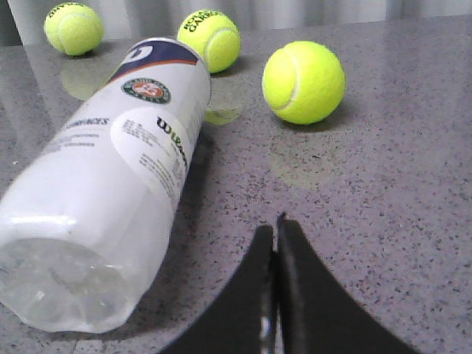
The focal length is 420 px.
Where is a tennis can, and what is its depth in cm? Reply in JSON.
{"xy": [120, 176], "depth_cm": 18.4}
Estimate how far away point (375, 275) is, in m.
0.210
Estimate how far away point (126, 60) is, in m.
0.295
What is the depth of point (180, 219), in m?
0.255
